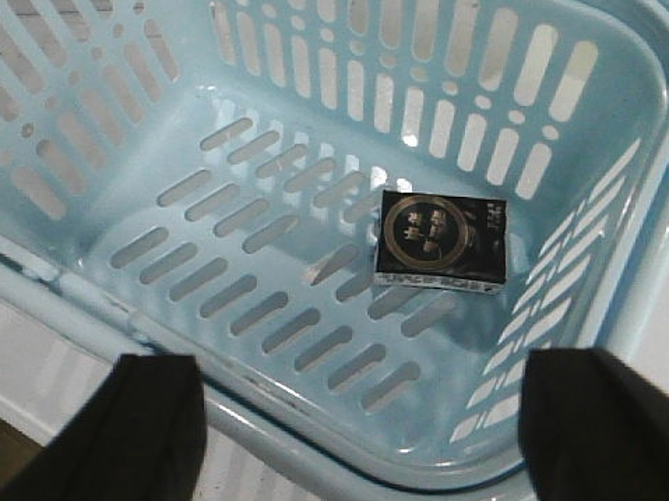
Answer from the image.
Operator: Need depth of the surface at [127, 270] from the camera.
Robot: It's 42.2cm away.
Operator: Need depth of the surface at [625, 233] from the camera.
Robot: It's 22.5cm away.
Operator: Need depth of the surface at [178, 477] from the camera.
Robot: It's 10.0cm away.
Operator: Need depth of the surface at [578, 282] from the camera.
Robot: It's 24.1cm away.
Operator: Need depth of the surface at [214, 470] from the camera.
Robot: It's 38.3cm away.
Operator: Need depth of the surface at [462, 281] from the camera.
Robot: It's 38.8cm away.
